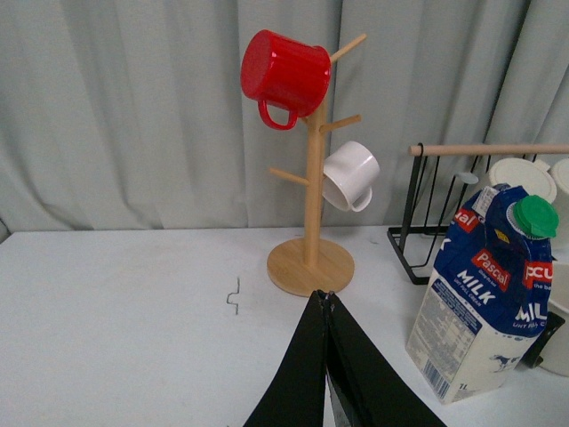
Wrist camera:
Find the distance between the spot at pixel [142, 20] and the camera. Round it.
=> The spot at pixel [142, 20] is at a depth of 41 cm.
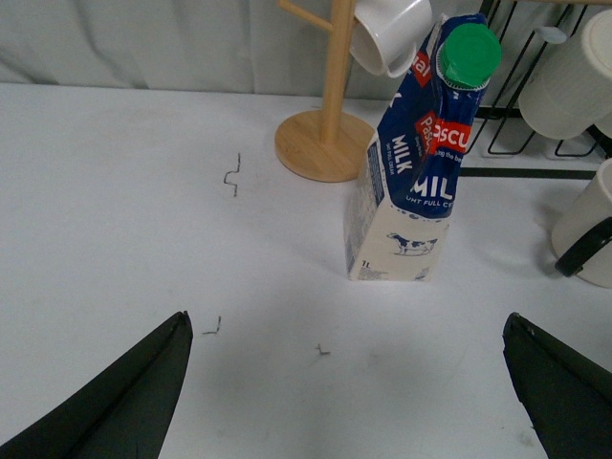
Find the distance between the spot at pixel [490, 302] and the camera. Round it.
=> The spot at pixel [490, 302] is at a depth of 33 cm.
